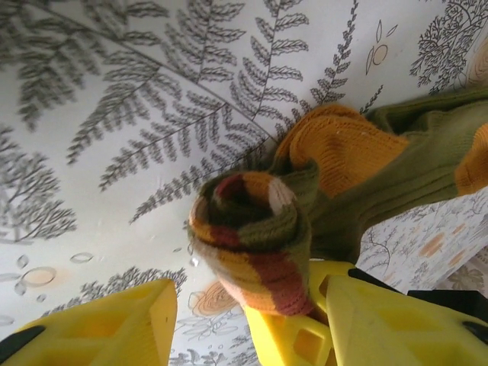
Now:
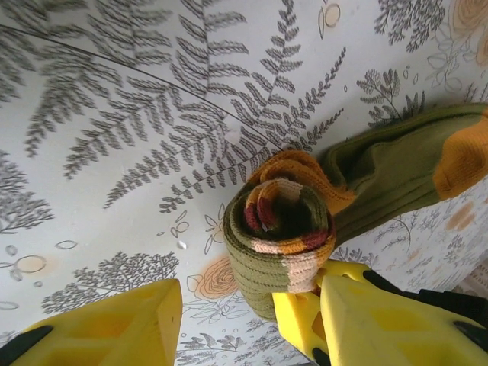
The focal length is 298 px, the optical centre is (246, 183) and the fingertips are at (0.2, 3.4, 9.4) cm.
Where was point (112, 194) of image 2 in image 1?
[141, 208]
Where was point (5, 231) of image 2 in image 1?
[22, 241]
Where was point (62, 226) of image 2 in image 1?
[83, 238]
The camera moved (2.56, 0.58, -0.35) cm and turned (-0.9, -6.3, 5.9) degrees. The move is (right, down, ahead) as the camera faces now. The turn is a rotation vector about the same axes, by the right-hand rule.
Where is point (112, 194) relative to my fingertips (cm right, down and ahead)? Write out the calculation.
Same point in image 1: (141, 208)
Lens distortion: small
With the camera's turn undone = (141, 208) rotated by (0.9, 6.3, -5.9) degrees = (179, 211)
Shift in x = 179 - 112 = 67 px
Pixels from centre = 179 - 246 = -67 px
Depth = (focal length * move right - pixels from centre * move ahead) / shift = (298 * 2.56 - (-67) * (-0.35)) / 67 = (762.88 - 23.45) / 67 = 739.43 / 67 = 11.0 cm
Right of the camera = (x - centre x) * depth / focal length = (112 - 246) * 11.0 / 298 = -4.9 cm
Down from the camera = (y - centre y) * depth / focal length = (194 - 183) * 11.0 / 298 = 0.4 cm
Offset = (right, down, depth) - fingertips = (-4.9, 0.4, 11.0) - (0.2, 3.4, 9.4) = (-5.1, -3.0, 1.6) cm
Would closing now pinch that exact spot? no
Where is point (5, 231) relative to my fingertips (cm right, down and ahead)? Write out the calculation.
Same point in image 1: (22, 241)
Lens distortion: small
With the camera's turn undone = (22, 241) rotated by (0.9, 6.3, -5.9) degrees = (76, 252)
Shift in x = 76 - 5 = 71 px
Pixels from centre = 76 - 246 = -170 px
Depth = (focal length * move right - pixels from centre * move ahead) / shift = (298 * 2.56 - (-170) * (-0.35)) / 71 = (762.88 - 59.5) / 71 = 703.38 / 71 = 9.9 cm
Right of the camera = (x - centre x) * depth / focal length = (5 - 246) * 9.9 / 298 = -8.0 cm
Down from the camera = (y - centre y) * depth / focal length = (231 - 183) * 9.9 / 298 = 1.6 cm
Offset = (right, down, depth) - fingertips = (-8.0, 1.6, 9.9) - (0.2, 3.4, 9.4) = (-8.2, -1.8, 0.5) cm
Would closing now pinch that exact spot? no
